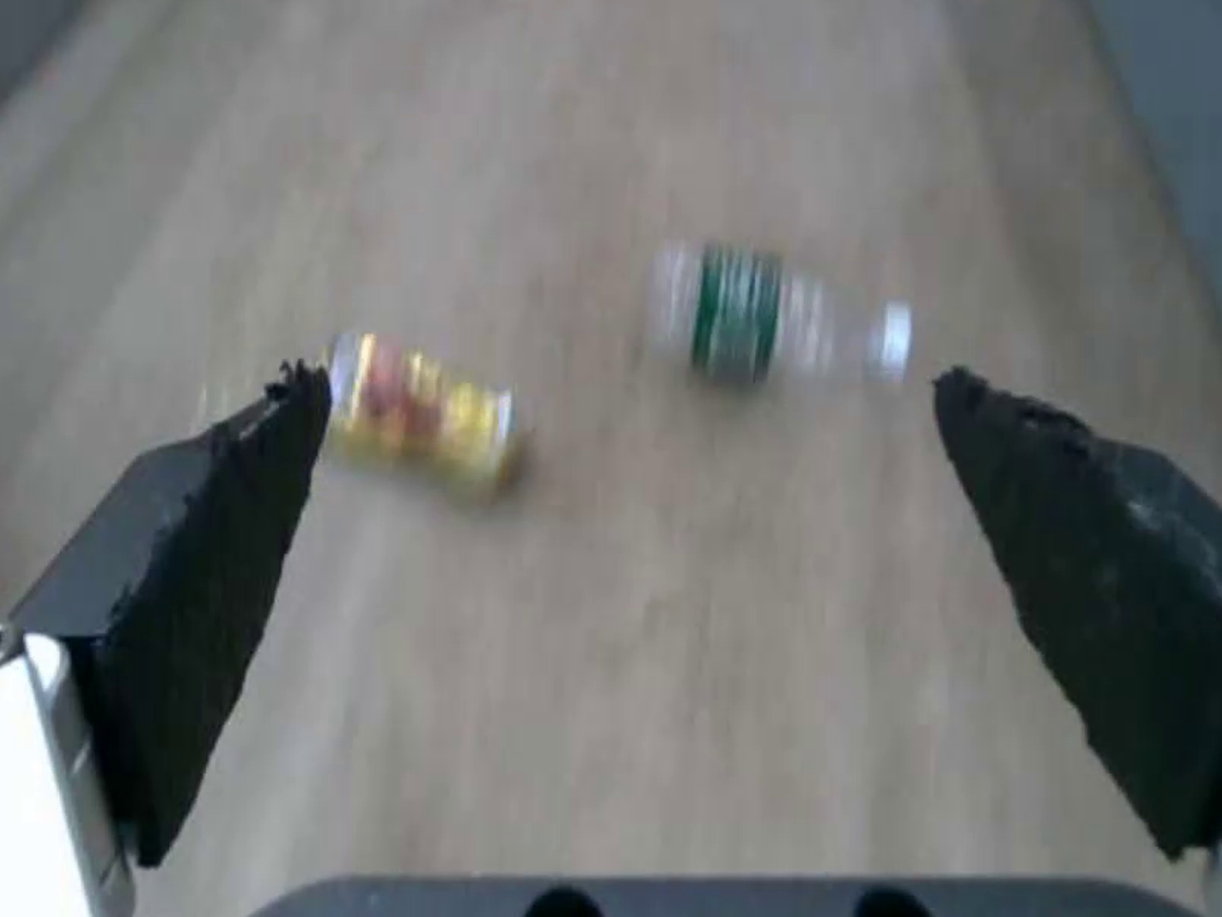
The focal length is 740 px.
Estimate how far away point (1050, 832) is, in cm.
36.0
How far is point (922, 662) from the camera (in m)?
0.411
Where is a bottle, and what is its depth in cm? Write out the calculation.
Location: (733, 313)
Opposite edges: (649, 300), (910, 348)
Apparent span = √((910 - 649)² + (348 - 300)²) = 265 px
Actual span ≈ 17.8 cm
Depth = focal length × actual span / apparent span = 740 × 17.8 / 265 = 49.7 cm
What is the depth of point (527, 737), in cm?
41.8
